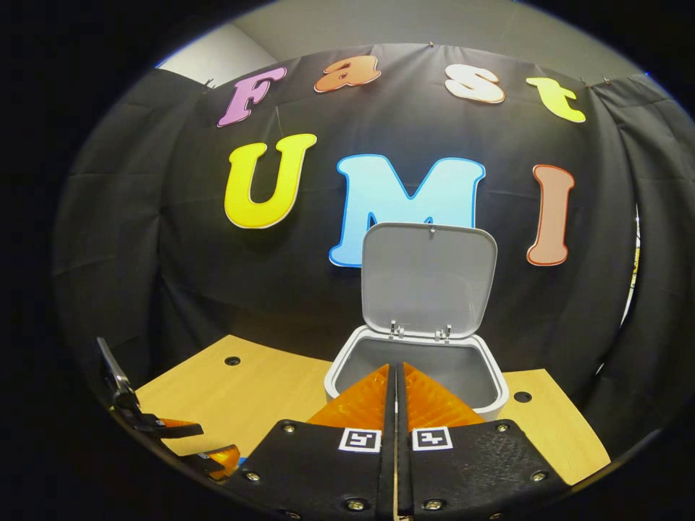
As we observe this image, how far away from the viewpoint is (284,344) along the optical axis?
665mm

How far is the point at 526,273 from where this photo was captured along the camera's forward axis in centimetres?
43.4

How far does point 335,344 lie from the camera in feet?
1.968

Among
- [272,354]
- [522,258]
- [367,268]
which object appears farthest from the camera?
[272,354]

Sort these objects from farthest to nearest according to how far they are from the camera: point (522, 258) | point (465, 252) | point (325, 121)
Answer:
point (325, 121)
point (522, 258)
point (465, 252)

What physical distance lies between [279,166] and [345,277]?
0.379 meters

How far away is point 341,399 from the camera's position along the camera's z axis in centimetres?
9.4

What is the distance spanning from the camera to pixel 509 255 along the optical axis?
1.437 feet

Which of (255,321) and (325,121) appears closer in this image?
(325,121)

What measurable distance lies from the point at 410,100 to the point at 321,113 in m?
0.248

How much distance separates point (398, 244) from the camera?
300 millimetres

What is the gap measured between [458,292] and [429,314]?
5.7 cm

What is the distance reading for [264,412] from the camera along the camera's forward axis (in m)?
0.399

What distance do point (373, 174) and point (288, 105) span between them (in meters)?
0.436

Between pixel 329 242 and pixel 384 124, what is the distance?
367 mm

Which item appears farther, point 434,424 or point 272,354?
point 272,354

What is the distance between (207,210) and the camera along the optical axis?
2.076 feet

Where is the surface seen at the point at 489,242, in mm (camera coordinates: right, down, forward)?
(180, -28, 257)

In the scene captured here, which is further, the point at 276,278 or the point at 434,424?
the point at 276,278

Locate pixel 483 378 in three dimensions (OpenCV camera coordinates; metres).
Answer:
(0.166, 0.174, 0.223)

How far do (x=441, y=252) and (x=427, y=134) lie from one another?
384 millimetres

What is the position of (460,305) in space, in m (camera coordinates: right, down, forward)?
(0.158, 0.074, 0.295)

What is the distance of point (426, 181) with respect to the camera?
455 mm
